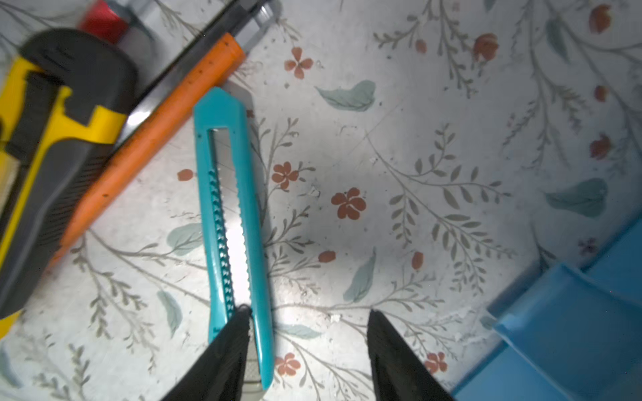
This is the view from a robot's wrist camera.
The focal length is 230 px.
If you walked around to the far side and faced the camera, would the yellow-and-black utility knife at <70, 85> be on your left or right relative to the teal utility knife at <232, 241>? right
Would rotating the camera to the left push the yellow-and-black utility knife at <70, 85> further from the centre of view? no
